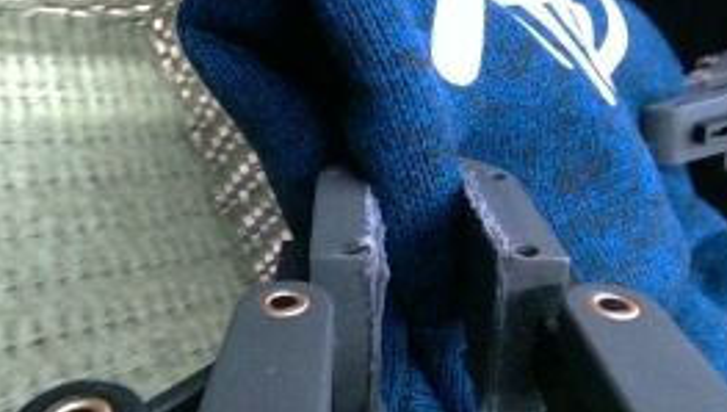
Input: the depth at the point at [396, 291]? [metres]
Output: 0.103 metres
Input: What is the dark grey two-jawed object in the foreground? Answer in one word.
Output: Gripper
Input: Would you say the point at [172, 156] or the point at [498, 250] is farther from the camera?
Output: the point at [172, 156]
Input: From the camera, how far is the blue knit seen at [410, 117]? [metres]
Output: 0.094 metres
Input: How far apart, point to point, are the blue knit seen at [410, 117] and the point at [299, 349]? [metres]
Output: 0.044 metres
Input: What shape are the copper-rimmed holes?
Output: Round
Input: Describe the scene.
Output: A dark grey gripper with two jaws is closing around a fold of heathered blue knit fabric that has a white print on it. To the left is a pale green woven surface with a brown and cream checked edge. Part of another grey device shows at the right edge.
